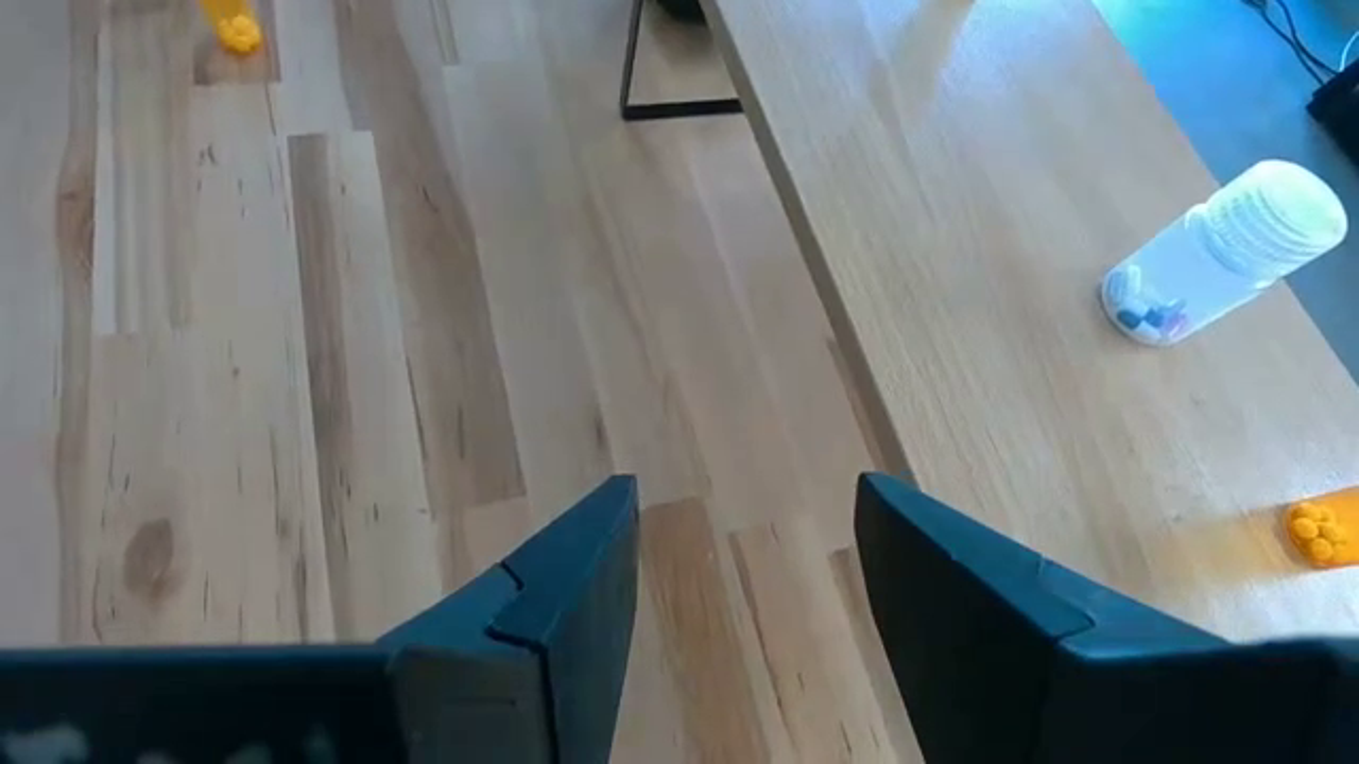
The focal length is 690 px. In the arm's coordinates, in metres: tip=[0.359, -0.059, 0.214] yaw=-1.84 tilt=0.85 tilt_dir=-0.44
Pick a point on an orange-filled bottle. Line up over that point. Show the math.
Orange-filled bottle: pixel (1323, 516)
Going straight down, the gripper lands at: (623, 650)
Offset right in the image ≈ 0.208 m
Offset up in the image ≈ 0.028 m
Image right, in the arm's axes = (cos(yaw), sin(yaw)) = (cos(-1.84), sin(-1.84)) = (-0.266, -0.964)
Image up, in the arm's axes = (-sin(yaw), cos(yaw)) = (0.964, -0.266)
Move = offset right × image right + offset up × image up = 0.208 × (-0.266, -0.964) + 0.028 × (0.964, -0.266) = (-0.028, -0.208) m
Target = tip + move = (0.359, -0.059) + (-0.028, -0.208) = (0.331, -0.267) m
Length of the move = √((-0.028)² + (-0.208)²) = 0.210 m
Lined up before the move (within 0.02 m)? 0.210 ≥ 0.02, so no
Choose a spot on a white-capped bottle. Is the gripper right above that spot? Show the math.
White-capped bottle: pixel (1266, 223)
Going straight down, the gripper lands at: (623, 650)
Offset right in the image ≈ 0.162 m
Offset up in the image ≈ 0.098 m
Image right, in the arm's axes = (cos(yaw), sin(yaw)) = (cos(-1.84), sin(-1.84)) = (-0.266, -0.964)
Image up, in the arm's axes = (-sin(yaw), cos(yaw)) = (0.964, -0.266)
Move = offset right × image right + offset up × image up = 0.162 × (-0.266, -0.964) + 0.098 × (0.964, -0.266) = (0.051, -0.182) m
Target = tip + move = (0.359, -0.059) + (0.051, -0.182) = (0.410, -0.241) m
Length of the move = √(0.051² + (-0.182)²) = 0.189 m
Lined up (within 0.02 m)? 0.189 ≥ 0.02, so no
